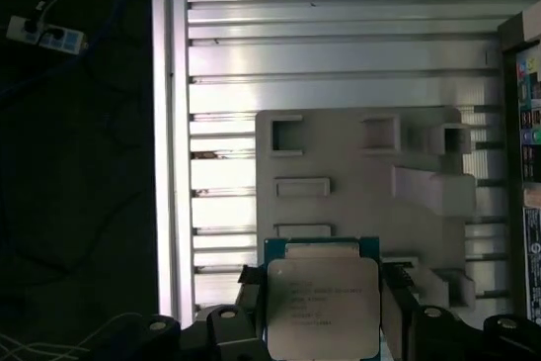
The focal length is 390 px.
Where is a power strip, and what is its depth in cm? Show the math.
Location: (73, 40)
Edge pixels: (8, 26), (84, 45)
Size in the image = sqrt((84 - 8)^2 + (45 - 26)^2) = 78 px
Actual size ≈ 24.0 cm
Depth = focal length * actual size / size in the image = 390 * 24.0 / 78 = 120.0 cm
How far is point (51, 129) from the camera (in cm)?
120.0
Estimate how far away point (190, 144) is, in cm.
41.1
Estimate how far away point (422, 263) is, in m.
0.407
